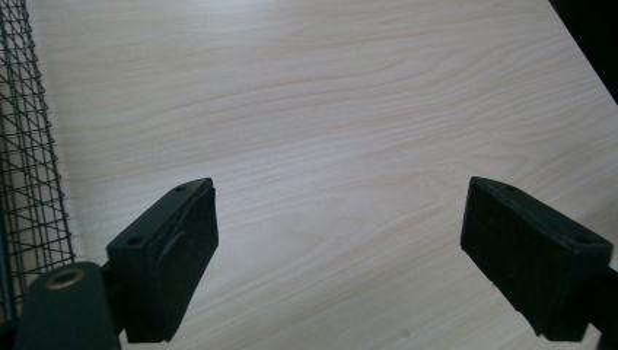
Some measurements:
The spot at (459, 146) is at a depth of 299 mm.
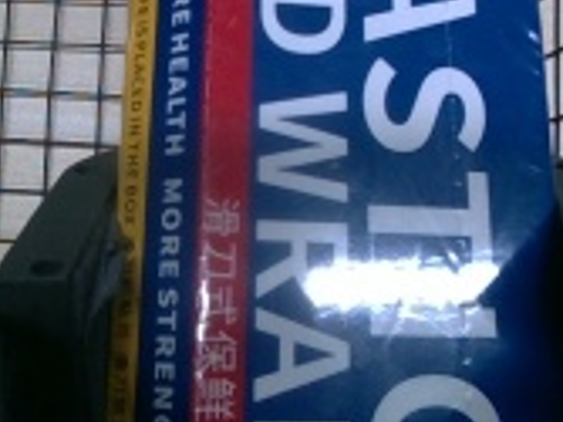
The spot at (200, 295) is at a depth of 80 mm.
